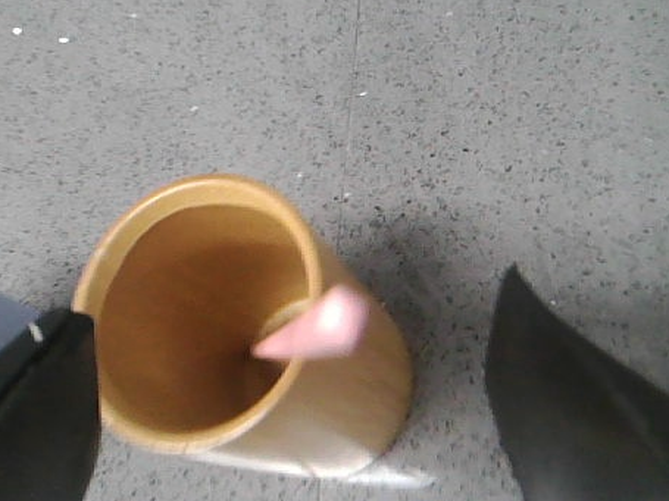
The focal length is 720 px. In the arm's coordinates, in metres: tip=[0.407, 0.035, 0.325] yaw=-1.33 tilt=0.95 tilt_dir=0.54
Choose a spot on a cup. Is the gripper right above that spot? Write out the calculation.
Cup: pixel (213, 260)
Going straight down, the gripper lands at: (496, 489)
Error right in the picture: about -0.075 m
Error up in the picture: about 0.070 m
Picture right, in the arm's axes = (cos(yaw), sin(yaw)) = (cos(-1.33), sin(-1.33)) = (0.238, -0.971)
Picture up, in the arm's axes = (-sin(yaw), cos(yaw)) = (0.971, 0.238)
Move = error right * picture right + error up * picture up = -0.075 * (0.238, -0.971) + 0.070 * (0.971, 0.238) = (0.050, 0.089) m
New position = tip + move = (0.407, 0.035) + (0.050, 0.089) = (0.457, 0.124) m
Length of the move = sqrt(0.050^2 + 0.089^2) = 0.102 m
Lined up (within 0.02 m)? 0.102 >= 0.02, so no
